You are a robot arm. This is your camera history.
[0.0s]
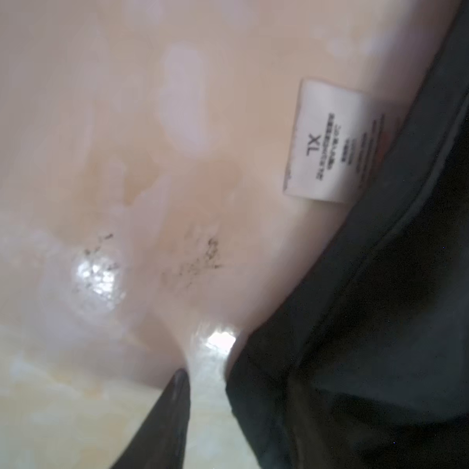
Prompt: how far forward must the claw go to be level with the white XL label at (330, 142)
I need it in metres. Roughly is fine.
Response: 0.02

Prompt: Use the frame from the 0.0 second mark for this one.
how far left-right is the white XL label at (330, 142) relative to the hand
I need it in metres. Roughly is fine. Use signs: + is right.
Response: 0.03

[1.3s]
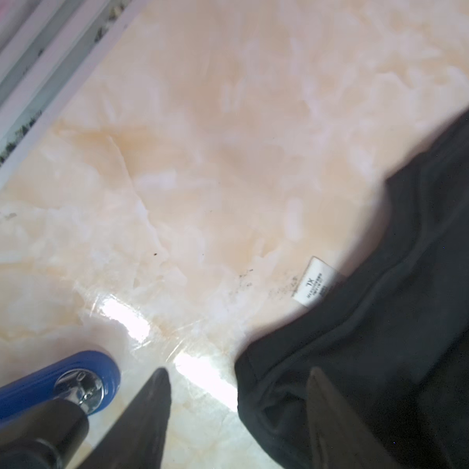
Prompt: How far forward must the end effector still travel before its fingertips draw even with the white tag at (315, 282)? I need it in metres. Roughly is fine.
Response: 0.08

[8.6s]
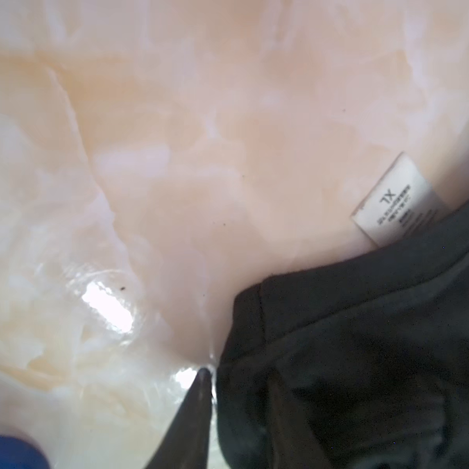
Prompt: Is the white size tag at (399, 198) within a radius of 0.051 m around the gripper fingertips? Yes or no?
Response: no

